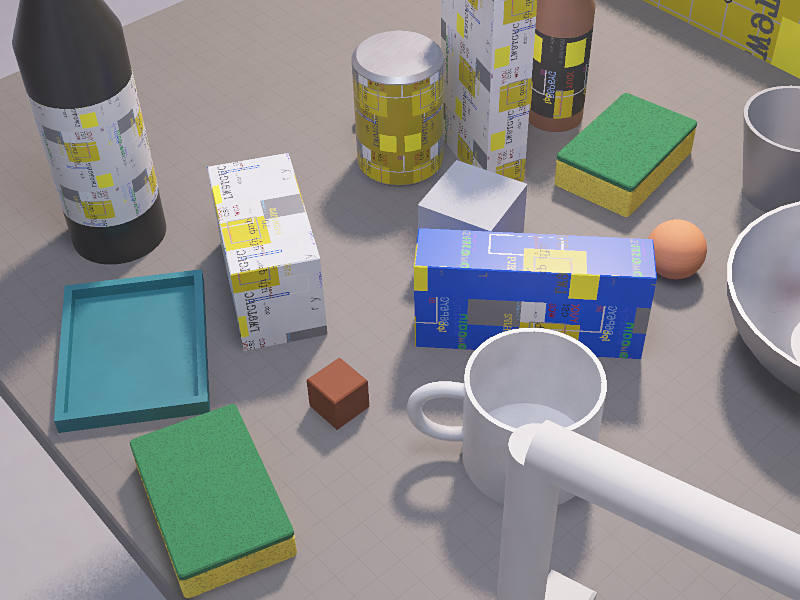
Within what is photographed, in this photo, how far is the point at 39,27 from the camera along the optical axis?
758mm

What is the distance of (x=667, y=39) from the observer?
1.108 meters

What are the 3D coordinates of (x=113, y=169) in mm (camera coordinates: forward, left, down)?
(837, 211, -96)

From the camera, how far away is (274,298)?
80.0 centimetres

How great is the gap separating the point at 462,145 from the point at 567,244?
0.212m

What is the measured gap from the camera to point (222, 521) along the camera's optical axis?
2.281ft

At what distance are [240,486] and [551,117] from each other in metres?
0.460

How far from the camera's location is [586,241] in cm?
78.5

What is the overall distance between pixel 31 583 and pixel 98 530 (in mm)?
122

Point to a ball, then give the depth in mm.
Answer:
(678, 249), 842 mm

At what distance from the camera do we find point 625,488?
448 mm

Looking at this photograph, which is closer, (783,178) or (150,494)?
(150,494)

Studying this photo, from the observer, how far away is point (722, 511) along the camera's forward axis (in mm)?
437

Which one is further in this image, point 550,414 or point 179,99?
point 179,99

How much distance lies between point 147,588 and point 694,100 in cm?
107.3

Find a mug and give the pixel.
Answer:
(516, 397)

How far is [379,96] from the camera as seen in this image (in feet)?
2.928

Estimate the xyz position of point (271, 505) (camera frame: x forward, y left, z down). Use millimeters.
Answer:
(703, 80, 127)

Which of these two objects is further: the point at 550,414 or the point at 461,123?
the point at 461,123
